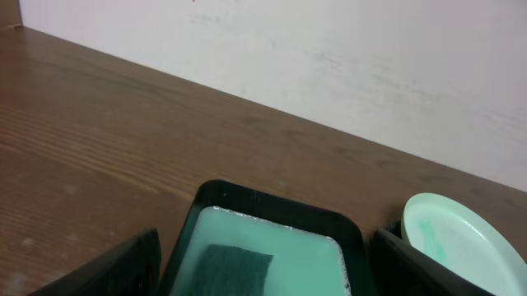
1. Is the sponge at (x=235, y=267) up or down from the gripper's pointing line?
down
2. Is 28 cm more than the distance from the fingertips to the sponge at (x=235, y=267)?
yes
